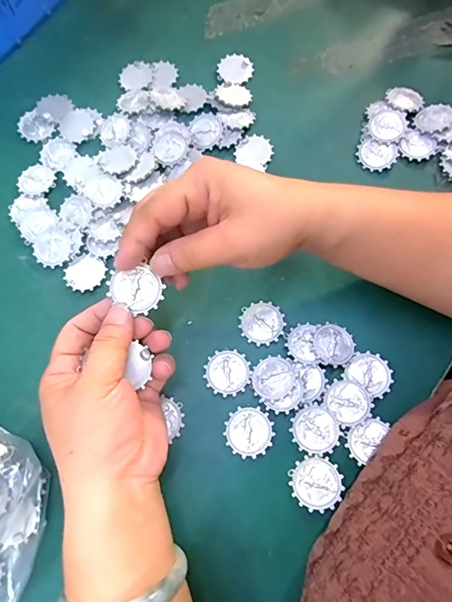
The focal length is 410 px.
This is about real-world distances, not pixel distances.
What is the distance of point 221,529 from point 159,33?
44.8cm

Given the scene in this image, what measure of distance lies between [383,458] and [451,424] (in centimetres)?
4.7

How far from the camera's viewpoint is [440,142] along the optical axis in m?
0.351

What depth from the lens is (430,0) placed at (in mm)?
404

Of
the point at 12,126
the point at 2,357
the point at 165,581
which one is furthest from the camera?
the point at 12,126

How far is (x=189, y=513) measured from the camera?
27.3cm

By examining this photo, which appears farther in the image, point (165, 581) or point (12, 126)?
point (12, 126)

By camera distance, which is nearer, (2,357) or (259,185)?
(259,185)

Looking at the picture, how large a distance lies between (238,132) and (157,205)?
0.567 feet

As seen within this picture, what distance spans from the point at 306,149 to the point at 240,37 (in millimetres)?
142

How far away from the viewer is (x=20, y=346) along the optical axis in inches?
12.45

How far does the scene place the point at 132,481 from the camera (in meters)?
0.219

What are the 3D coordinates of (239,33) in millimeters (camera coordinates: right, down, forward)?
(13, -266, 405)

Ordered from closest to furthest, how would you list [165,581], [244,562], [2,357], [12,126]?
[165,581], [244,562], [2,357], [12,126]

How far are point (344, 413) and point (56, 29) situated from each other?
18.05 inches

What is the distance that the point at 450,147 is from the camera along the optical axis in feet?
1.140

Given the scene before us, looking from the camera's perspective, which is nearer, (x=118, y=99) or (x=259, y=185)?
(x=259, y=185)

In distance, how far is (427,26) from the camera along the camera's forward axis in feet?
1.304

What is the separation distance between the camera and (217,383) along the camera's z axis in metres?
0.295

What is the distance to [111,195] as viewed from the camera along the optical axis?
34.2 cm

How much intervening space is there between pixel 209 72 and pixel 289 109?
0.289ft

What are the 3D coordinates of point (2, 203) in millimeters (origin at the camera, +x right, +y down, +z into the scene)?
(-193, -85, 352)

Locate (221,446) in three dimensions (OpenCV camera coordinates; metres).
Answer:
(-0.003, 0.102, 0.286)
